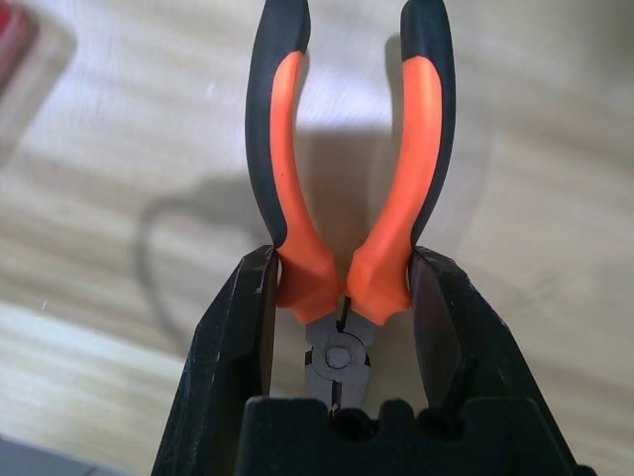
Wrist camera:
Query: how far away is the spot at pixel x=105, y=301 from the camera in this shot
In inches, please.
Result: 5.6 inches
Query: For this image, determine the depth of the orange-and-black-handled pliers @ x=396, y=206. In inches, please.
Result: 4.2 inches
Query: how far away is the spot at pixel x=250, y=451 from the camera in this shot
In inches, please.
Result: 2.2 inches
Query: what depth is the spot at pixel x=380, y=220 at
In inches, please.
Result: 4.4 inches
